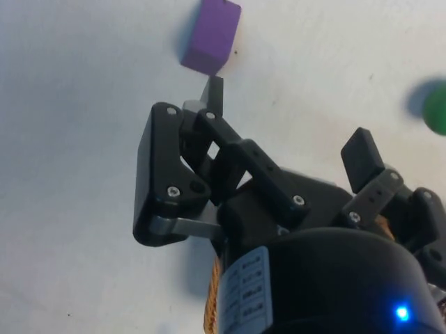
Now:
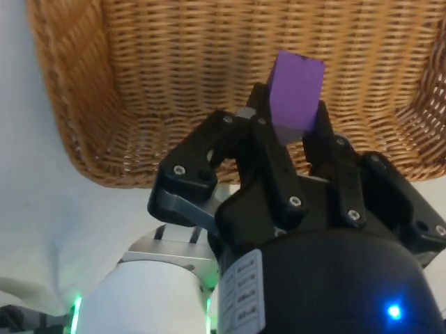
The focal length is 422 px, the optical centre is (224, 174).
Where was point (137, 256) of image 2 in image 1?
out of view
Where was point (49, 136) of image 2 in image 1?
[173, 288]
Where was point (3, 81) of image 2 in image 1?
[159, 258]
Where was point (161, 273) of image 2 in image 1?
out of view
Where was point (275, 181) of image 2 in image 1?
moved
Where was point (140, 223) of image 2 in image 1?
out of view
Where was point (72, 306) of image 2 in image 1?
out of view
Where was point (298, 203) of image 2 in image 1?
moved
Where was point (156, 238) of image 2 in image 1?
out of view
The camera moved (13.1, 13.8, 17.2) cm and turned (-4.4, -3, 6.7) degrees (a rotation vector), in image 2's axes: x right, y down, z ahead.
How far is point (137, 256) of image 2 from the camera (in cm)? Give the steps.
Match in image 1: out of view, so can't triangulate
Depth ~ 46.8 cm
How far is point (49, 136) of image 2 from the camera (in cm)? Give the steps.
Match in image 1: (173, 288)
Lens distortion: small
With the camera's turn undone = (173, 288) rotated by (4.4, 3, -6.7) degrees = (207, 257)
Parallax in x = 207 - 49 = 158 px
Pixels from centre = 207 - 224 = -17 px
Depth = (focal length * move right - pixels from centre * move ahead) / parallax = (422 * 13.1 - (-17) * 17.2) / 158 = (5528.2 - (-292.4)) / 158 = 5820.6 / 158 = 36.8 cm
